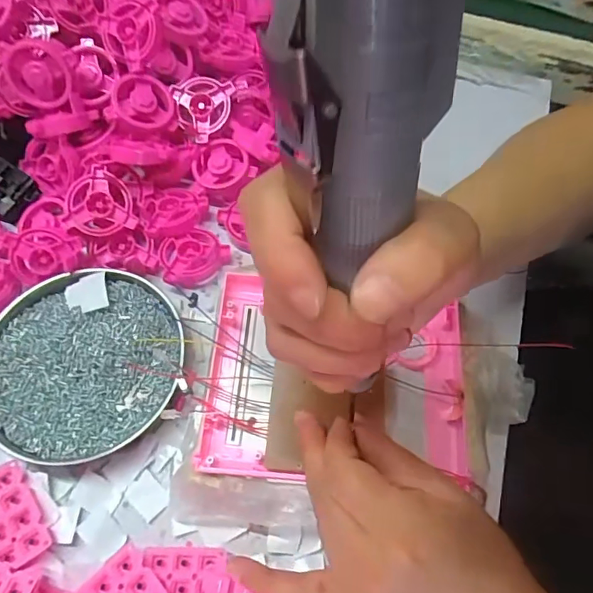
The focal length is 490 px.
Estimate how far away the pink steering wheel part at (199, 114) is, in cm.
41.2
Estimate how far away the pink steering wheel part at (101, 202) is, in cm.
37.9
